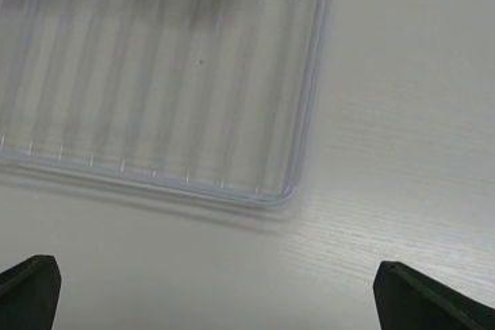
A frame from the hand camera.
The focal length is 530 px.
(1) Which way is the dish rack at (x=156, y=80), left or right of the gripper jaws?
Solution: From what I can see, left.
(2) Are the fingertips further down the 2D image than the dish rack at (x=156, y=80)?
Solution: Yes.
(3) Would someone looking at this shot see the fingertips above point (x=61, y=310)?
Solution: Yes.
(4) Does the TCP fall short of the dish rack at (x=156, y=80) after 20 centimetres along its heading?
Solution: Yes.
